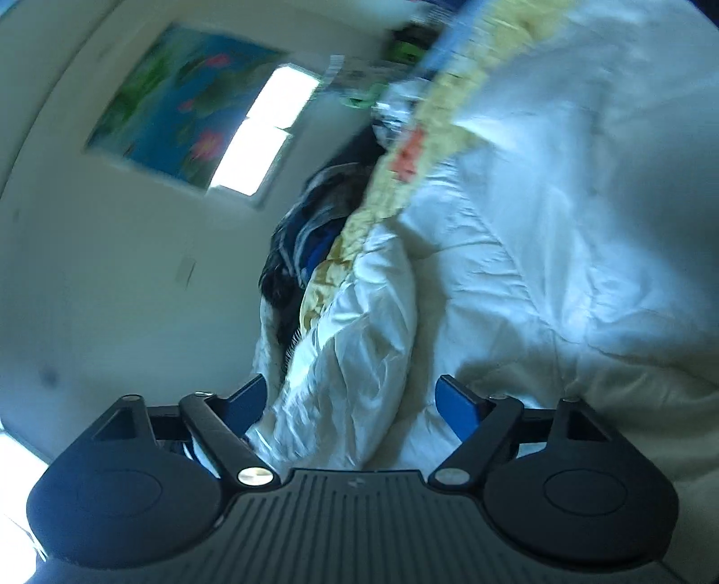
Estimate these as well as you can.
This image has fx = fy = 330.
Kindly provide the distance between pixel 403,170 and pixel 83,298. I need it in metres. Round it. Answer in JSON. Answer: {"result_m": 2.4}
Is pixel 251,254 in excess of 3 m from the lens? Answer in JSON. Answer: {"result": false}
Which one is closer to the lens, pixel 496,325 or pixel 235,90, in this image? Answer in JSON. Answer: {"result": "pixel 496,325"}
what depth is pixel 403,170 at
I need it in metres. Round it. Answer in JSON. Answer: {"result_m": 0.4}
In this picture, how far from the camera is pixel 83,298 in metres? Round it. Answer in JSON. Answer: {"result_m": 1.8}
